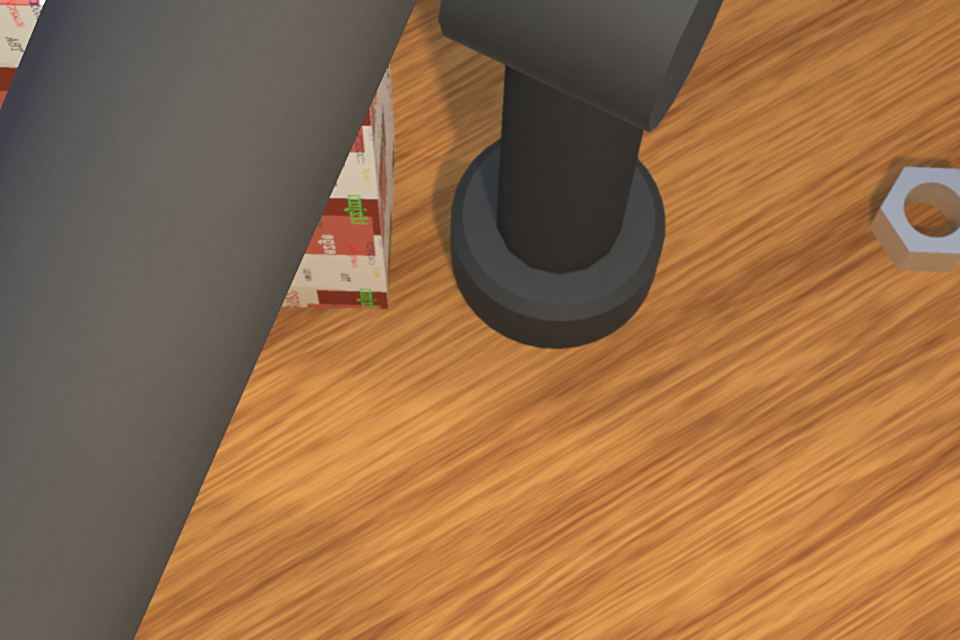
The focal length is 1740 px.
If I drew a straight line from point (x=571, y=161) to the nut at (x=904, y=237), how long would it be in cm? 15.9 centimetres
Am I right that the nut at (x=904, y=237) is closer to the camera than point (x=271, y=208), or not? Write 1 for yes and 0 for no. 0
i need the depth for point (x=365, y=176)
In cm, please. 50.3 centimetres
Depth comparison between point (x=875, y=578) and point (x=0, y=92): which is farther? Point (x=875, y=578)
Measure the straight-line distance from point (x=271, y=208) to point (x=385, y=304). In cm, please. 38.9 centimetres
